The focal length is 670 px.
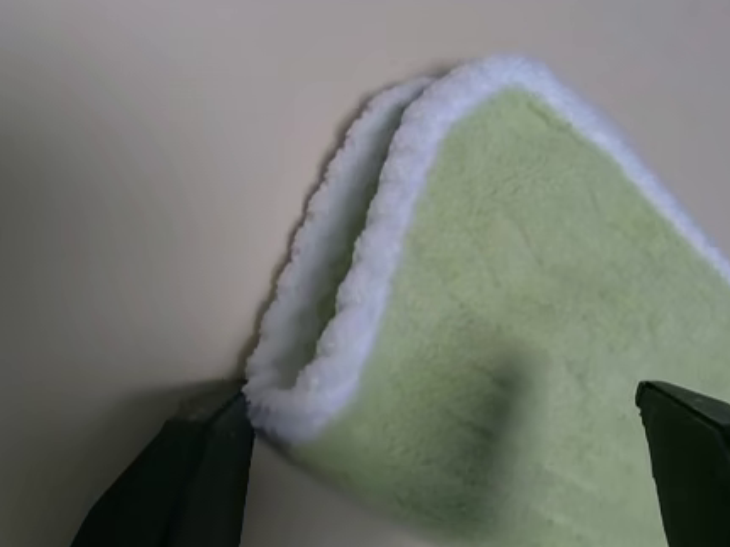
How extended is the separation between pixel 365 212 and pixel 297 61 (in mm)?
35

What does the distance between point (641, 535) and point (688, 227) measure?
0.343ft

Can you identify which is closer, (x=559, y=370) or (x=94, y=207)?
(x=94, y=207)

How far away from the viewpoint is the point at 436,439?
141 mm

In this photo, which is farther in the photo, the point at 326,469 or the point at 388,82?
the point at 388,82

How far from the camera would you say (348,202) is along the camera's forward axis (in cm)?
14.3

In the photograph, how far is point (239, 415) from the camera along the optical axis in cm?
11.1

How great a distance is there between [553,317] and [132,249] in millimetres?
103

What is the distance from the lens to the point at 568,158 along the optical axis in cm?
18.5

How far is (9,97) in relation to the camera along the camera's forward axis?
111mm

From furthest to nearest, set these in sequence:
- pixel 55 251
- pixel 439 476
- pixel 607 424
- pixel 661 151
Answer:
pixel 661 151
pixel 607 424
pixel 439 476
pixel 55 251

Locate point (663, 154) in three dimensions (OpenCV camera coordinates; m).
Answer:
(0.106, -0.042, 0.236)

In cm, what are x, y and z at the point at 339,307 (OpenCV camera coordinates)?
(-0.5, 0.7, 12.8)

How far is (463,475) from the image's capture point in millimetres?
144

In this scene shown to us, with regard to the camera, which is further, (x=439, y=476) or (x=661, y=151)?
(x=661, y=151)

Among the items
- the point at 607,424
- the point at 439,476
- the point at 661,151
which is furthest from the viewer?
the point at 661,151

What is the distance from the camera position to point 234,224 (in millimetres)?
130

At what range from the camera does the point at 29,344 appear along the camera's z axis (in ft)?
0.34

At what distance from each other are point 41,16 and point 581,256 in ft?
0.44

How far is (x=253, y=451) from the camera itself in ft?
0.41

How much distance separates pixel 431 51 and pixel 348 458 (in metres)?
0.10

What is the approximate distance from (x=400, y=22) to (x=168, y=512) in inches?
5.14

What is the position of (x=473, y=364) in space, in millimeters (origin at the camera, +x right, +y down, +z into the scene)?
(25, 21, 150)
